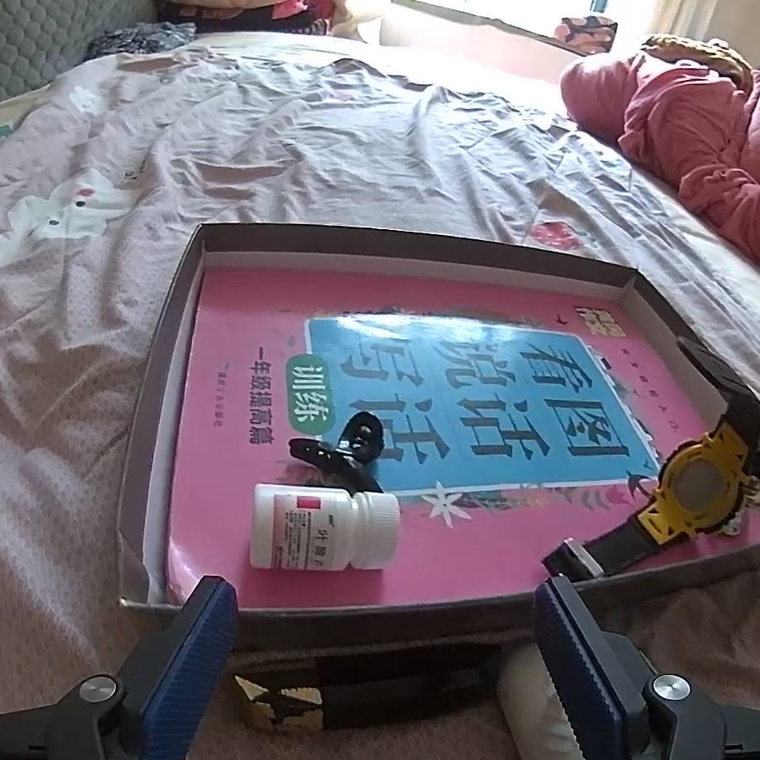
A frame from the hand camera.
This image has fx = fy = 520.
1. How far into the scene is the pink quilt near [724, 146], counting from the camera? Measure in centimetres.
66 centimetres
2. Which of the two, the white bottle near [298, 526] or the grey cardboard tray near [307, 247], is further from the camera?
the grey cardboard tray
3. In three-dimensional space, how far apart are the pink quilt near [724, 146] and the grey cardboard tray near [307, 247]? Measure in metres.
0.87 metres
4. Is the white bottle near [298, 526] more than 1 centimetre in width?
yes
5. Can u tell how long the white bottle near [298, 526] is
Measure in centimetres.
5 centimetres
